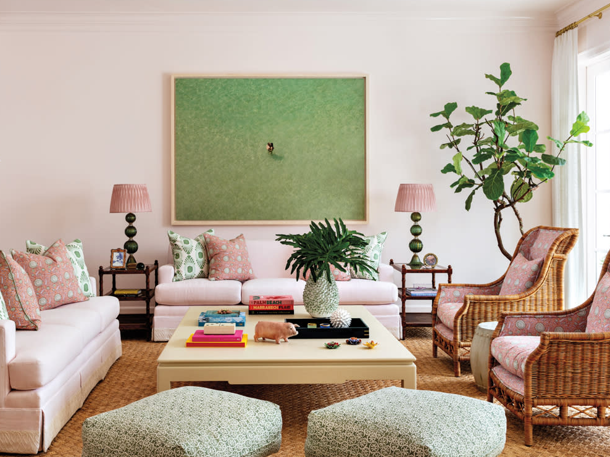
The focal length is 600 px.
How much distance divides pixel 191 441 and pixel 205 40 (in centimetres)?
464

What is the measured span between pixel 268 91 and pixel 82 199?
2109mm

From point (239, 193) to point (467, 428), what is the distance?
160 inches

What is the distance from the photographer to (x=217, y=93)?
5.78 meters

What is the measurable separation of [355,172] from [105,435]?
14.0ft

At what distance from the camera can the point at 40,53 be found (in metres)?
5.63

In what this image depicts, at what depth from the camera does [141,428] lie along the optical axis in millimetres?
1970

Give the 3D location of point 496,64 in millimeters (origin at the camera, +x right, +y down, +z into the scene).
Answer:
(1886, -1626, 6008)

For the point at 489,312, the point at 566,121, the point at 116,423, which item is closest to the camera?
the point at 116,423

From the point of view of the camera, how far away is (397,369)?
303cm

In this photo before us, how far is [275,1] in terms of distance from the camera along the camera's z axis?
5.44m

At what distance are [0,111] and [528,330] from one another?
5.04 meters

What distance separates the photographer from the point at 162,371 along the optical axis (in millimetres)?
2873

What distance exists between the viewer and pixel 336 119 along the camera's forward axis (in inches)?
231

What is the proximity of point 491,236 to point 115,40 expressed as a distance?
417 centimetres

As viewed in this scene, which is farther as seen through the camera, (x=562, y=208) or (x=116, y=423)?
(x=562, y=208)

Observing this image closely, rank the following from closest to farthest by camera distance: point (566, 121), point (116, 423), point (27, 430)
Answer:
point (116, 423)
point (27, 430)
point (566, 121)

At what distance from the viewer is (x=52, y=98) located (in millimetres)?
5664

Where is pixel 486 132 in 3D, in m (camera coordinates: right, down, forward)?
(1.76, -0.94, 5.94)

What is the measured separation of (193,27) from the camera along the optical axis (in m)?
5.74

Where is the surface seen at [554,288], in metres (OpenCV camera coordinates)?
(1.68, 0.40, 4.18)

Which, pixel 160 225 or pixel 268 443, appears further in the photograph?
pixel 160 225
